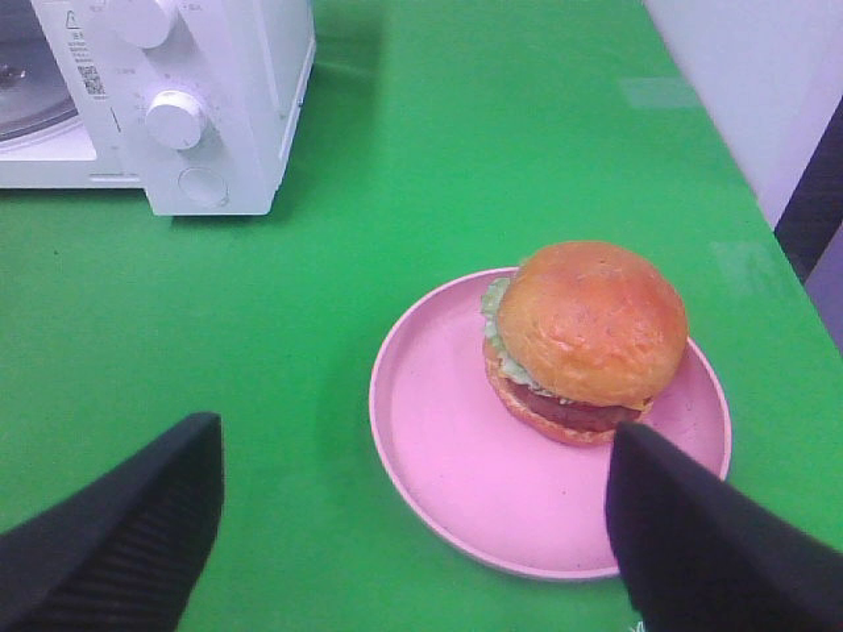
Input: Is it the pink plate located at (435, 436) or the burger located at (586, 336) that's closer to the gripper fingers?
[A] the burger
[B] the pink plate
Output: A
